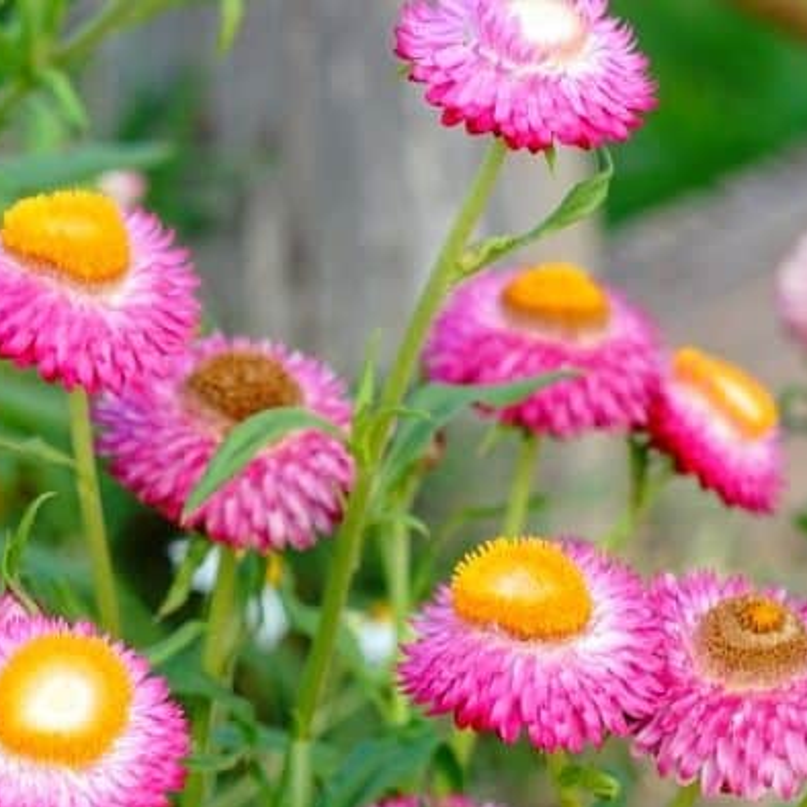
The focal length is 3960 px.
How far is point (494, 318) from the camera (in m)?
0.66
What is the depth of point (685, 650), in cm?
54.5
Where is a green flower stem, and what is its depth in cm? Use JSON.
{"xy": [365, 492], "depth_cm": 57.3}
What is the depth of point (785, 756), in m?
0.53
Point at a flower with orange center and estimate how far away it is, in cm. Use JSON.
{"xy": [48, 740], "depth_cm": 51.1}
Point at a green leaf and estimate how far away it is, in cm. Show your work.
Position in the image: (252, 447)
Edges: (185, 502), (312, 410)
Apparent span = sqrt((312 - 185)^2 + (502 - 410)^2) = 157 px
Physical span ≈ 2.2 cm
Distance = focal length * physical span / apparent span = 3960 * 2.2 / 157 = 55.5 cm
